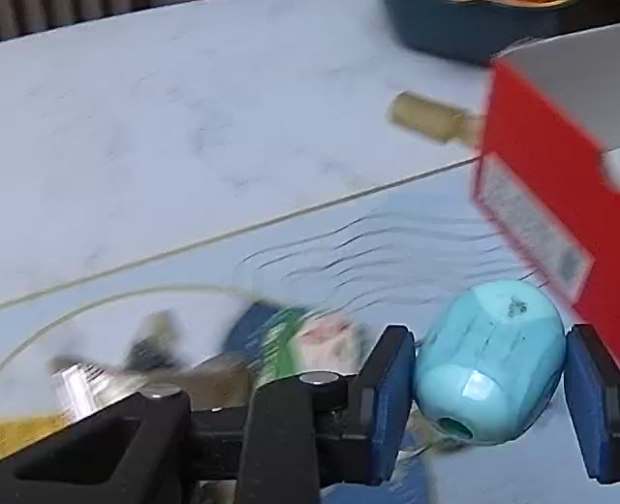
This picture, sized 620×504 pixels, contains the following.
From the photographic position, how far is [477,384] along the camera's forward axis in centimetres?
13.5

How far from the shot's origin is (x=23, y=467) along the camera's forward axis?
8.5 centimetres

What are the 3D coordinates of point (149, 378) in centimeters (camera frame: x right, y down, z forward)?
(-7.2, 5.6, 31.2)

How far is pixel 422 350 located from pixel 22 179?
1.324 feet

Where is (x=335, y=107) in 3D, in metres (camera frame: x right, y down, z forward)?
(0.018, -0.106, 0.528)

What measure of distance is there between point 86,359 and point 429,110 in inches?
11.37

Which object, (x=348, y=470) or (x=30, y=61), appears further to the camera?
(x=30, y=61)

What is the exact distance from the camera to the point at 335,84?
21.61 inches

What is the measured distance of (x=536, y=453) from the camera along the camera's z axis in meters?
0.34

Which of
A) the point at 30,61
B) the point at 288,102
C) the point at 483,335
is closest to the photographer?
the point at 483,335

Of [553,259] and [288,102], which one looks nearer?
[553,259]

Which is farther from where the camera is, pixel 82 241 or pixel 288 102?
pixel 288 102

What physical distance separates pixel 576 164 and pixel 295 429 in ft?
0.96

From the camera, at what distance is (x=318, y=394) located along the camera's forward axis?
110mm

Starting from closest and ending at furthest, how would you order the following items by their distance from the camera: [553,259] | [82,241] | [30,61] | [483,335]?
[483,335], [553,259], [82,241], [30,61]

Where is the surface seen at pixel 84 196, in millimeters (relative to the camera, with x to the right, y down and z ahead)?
(-151, -33, 466)

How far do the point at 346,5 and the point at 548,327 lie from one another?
21.45 inches

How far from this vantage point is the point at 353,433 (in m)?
0.10

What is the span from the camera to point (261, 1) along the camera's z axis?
25.13 inches

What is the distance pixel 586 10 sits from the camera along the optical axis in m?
2.14

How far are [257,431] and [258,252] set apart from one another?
34.0 cm

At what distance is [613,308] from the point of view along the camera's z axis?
35.3cm

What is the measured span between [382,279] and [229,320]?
3.59 inches
